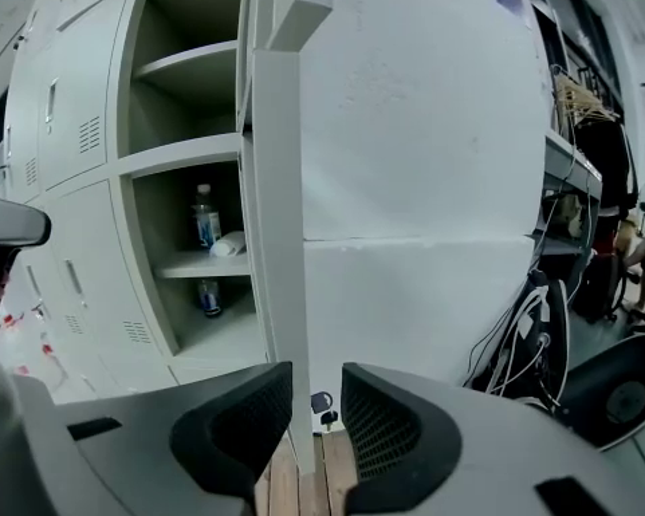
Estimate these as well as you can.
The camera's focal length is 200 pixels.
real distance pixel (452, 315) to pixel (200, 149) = 53 cm
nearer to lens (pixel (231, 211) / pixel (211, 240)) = pixel (211, 240)
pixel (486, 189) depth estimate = 28 cm
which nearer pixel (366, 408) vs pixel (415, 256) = pixel (366, 408)
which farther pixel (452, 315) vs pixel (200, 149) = pixel (452, 315)
